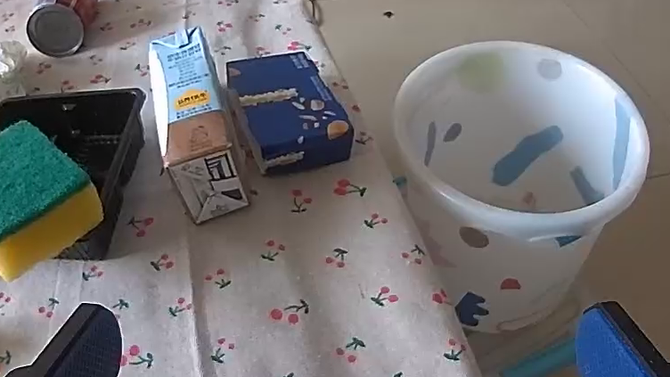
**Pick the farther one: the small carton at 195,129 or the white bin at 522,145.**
the white bin

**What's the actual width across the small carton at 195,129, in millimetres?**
I'd say 37 mm.

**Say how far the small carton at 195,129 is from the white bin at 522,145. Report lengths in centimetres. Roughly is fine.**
They're about 33 cm apart.

